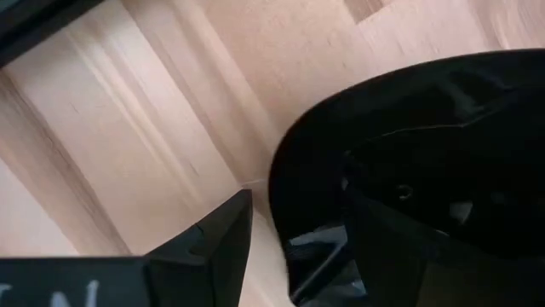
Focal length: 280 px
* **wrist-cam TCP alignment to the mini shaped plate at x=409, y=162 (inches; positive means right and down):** 1.5, -0.8
